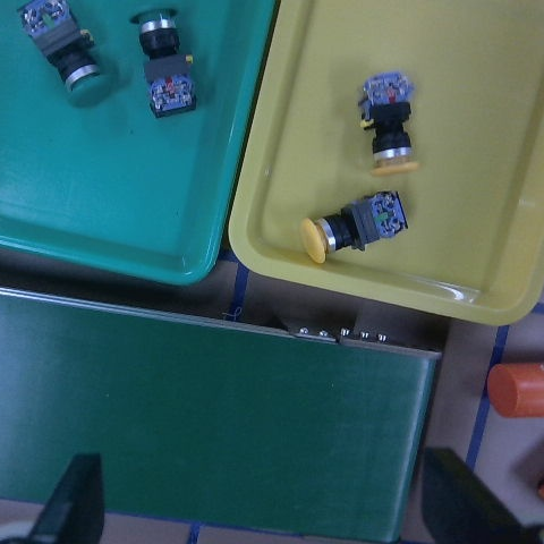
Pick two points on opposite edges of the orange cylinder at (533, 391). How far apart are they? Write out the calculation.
Actual size ≈ 4.3 cm
Endpoints: (533, 364), (533, 416)
Apparent size = 416 - 364 = 52 px
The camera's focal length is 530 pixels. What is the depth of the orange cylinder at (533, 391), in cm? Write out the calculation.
Distance from the camera = focal length * actual size / apparent size = 530 * 4.3 / 52 = 43.8 cm
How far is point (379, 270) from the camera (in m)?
0.45
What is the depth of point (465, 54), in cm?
42.9
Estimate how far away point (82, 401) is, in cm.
37.6
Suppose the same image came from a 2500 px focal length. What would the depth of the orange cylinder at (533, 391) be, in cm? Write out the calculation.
Distance from the camera = focal length * actual size / apparent size = 2500 * 4.3 / 52 = 206.7 cm
